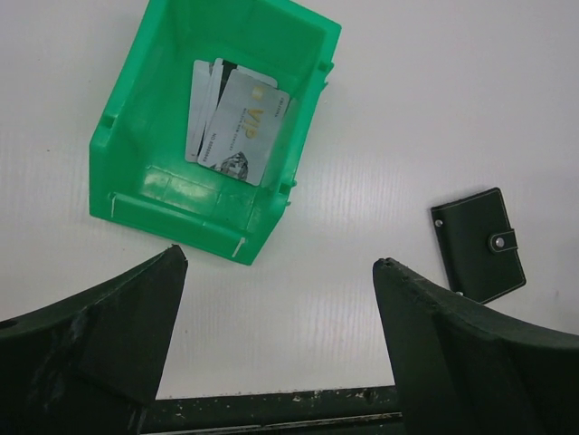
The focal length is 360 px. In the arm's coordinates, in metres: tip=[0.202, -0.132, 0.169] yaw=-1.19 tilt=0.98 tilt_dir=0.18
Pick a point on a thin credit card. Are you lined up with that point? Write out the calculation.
Thin credit card: at (242, 133)
Going straight down, the gripper lands at: (236, 258)
Error right in the picture ~ 0.007 m
Error up in the picture ~ 0.104 m
Picture right, in the arm's axes = (cos(yaw), sin(yaw)) = (cos(-1.19), sin(-1.19)) = (0.372, -0.928)
Picture up, in the arm's axes = (-sin(yaw), cos(yaw)) = (0.928, 0.372)
Move = error right * picture right + error up * picture up = 0.007 * (0.372, -0.928) + 0.104 * (0.928, 0.372) = (0.099, 0.032) m
Target = tip + move = (0.202, -0.132) + (0.099, 0.032) = (0.301, -0.100) m
Length of the move = sqrt(0.099**2 + 0.032**2) = 0.104 m
Lined up (within 0.02 m)? 0.104 >= 0.02, so no
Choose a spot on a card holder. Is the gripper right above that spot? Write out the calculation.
Card holder: at (477, 240)
Going straight down, the gripper lands at: (236, 258)
Error right in the picture ~ 0.240 m
Error up in the picture ~ 0.014 m
Picture right, in the arm's axes = (cos(yaw), sin(yaw)) = (cos(-1.19), sin(-1.19)) = (0.372, -0.928)
Picture up, in the arm's axes = (-sin(yaw), cos(yaw)) = (0.928, 0.372)
Move = error right * picture right + error up * picture up = 0.240 * (0.372, -0.928) + 0.014 * (0.928, 0.372) = (0.102, -0.218) m
Target = tip + move = (0.202, -0.132) + (0.102, -0.218) = (0.304, -0.350) m
Length of the move = sqrt(0.102**2 + (-0.218)**2) = 0.241 m
Lined up (within 0.02 m)? 0.241 >= 0.02, so no
